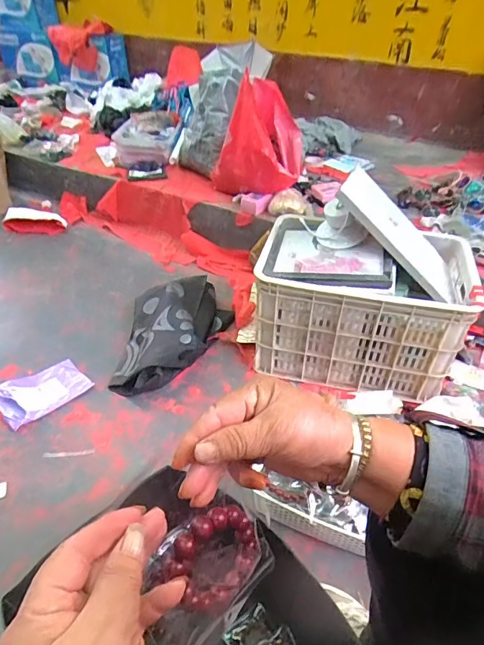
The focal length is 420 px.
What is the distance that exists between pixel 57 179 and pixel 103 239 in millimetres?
501

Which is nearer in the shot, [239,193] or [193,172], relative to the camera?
[239,193]

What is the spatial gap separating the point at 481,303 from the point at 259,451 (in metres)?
0.803

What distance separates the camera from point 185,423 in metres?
0.938

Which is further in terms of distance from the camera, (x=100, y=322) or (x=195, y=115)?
(x=195, y=115)

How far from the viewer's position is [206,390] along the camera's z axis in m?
1.070

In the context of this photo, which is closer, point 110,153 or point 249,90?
point 249,90

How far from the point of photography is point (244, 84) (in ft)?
4.844

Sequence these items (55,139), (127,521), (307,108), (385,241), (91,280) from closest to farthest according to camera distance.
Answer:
(127,521)
(385,241)
(91,280)
(55,139)
(307,108)

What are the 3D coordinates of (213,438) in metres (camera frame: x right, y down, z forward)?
(-0.018, 0.075, 0.265)

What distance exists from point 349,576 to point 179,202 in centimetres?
140.9

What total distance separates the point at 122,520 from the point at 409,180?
5.899ft

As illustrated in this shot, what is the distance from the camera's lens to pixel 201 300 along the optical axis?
127.3 cm

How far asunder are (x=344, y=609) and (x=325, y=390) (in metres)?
0.537

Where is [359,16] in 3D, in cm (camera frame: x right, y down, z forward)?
(62.8, -161.3, 238.1)

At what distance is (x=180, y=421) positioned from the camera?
3.103 ft

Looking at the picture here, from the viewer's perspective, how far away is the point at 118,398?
42.11 inches

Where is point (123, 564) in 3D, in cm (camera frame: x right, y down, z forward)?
(-6.2, 12.6, 21.1)

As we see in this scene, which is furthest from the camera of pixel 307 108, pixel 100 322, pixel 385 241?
pixel 307 108

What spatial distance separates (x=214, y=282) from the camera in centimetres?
144.1

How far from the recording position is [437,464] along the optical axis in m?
0.277

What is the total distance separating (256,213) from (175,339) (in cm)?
65.7

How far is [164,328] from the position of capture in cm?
111.0
